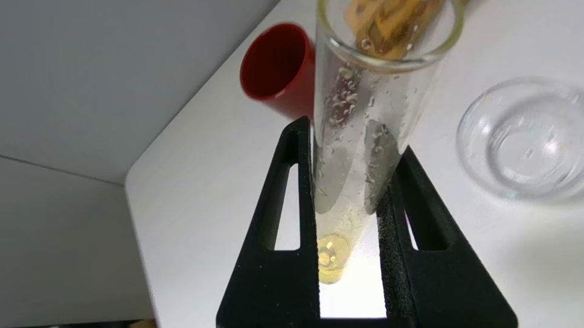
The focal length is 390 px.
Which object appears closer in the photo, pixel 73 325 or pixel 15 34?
pixel 15 34

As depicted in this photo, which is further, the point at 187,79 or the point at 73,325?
the point at 73,325

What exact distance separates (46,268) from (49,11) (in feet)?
1.605

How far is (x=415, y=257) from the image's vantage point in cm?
7.9

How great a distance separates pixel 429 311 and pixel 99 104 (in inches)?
21.69

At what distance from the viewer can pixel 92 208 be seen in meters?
0.661

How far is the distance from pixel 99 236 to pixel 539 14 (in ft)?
2.403

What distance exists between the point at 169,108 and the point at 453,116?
40.8 centimetres

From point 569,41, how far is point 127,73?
49.2 centimetres

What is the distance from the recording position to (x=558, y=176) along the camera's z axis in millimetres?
282

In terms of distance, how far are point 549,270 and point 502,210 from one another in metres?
0.052

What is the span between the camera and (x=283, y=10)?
512mm

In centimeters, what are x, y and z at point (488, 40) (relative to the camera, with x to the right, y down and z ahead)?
(17.7, -11.2, 33.8)

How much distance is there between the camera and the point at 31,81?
0.469 m

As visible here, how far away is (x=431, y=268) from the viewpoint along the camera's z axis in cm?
7.7

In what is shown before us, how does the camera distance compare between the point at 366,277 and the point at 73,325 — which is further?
the point at 73,325

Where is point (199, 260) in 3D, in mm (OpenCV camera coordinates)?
(-111, 116, 480)

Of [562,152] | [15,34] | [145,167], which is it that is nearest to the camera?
[562,152]

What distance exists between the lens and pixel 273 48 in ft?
1.296

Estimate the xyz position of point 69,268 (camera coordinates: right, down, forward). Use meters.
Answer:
(-0.412, 0.193, 0.745)

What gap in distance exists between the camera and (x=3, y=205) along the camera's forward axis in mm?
577

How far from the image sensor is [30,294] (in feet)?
2.452

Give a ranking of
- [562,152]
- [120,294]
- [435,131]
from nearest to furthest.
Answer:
[562,152]
[435,131]
[120,294]
